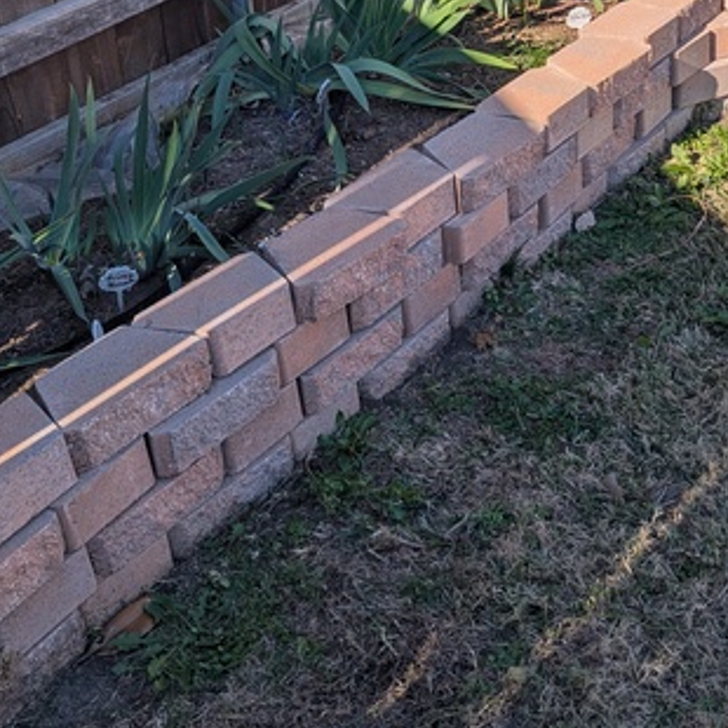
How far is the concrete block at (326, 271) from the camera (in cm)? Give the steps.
Endpoints: (289, 285), (406, 226)
Actual span ~ 26.4 cm
Span in pixels = sqrt((406 - 289)**2 + (285 - 226)**2) = 131 px
Focal length ~ 1300 px
Distance from the camera = focal length * actual span / span in pixels = 1300 * 26.4 / 131 = 262.0 cm
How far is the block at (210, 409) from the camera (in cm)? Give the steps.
Endpoints: (153, 461), (278, 368)
Actual span ~ 28.2 cm
Span in pixels = sqrt((278 - 153)**2 + (461 - 368)**2) = 156 px
Distance from the camera = focal length * actual span / span in pixels = 1300 * 28.2 / 156 = 235.0 cm
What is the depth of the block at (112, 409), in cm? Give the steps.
Endpoints: (58, 428), (199, 337)
Actual span ~ 28.6 cm
Span in pixels = sqrt((199 - 58)**2 + (428 - 337)**2) = 168 px
Distance from the camera = focal length * actual span / span in pixels = 1300 * 28.6 / 168 = 221.3 cm
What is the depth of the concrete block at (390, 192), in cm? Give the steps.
Endpoints: (325, 213), (421, 151)
Actual span ~ 24.4 cm
Span in pixels = sqrt((421 - 325)**2 + (213 - 151)**2) = 114 px
Distance from the camera = focal length * actual span / span in pixels = 1300 * 24.4 / 114 = 278.2 cm
